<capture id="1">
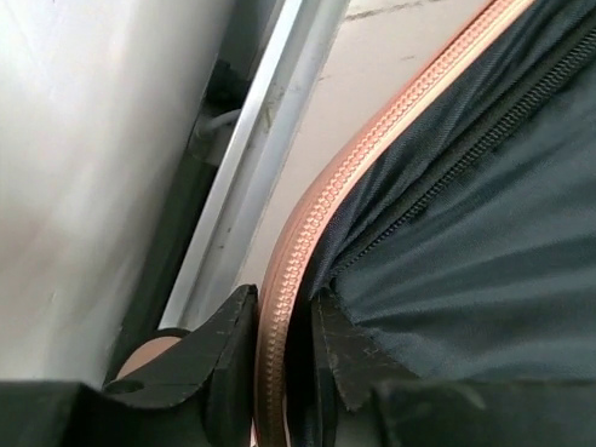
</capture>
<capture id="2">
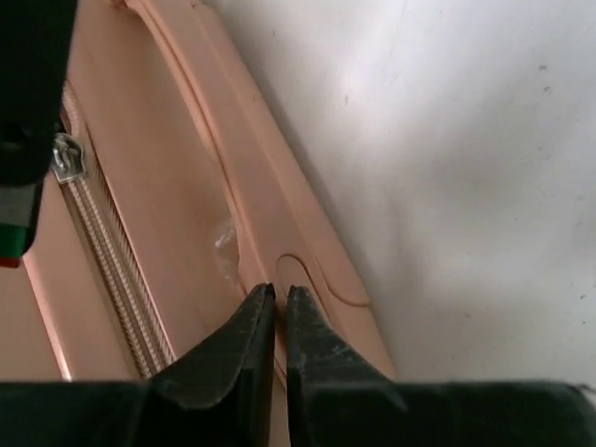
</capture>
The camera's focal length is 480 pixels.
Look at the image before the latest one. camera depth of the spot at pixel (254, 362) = 12.2 cm.
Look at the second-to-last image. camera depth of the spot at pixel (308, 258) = 12.4 cm.
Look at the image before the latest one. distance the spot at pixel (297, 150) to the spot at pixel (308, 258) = 12.7 cm.
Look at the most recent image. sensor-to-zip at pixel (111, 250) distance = 17.1 cm.
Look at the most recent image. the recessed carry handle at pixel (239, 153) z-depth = 18.1 cm.
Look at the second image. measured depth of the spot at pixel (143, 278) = 16.7 cm.
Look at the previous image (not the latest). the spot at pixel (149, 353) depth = 19.1 cm.
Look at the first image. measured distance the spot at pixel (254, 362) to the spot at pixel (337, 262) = 4.8 cm.
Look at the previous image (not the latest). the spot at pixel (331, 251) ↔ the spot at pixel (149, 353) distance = 9.4 cm.
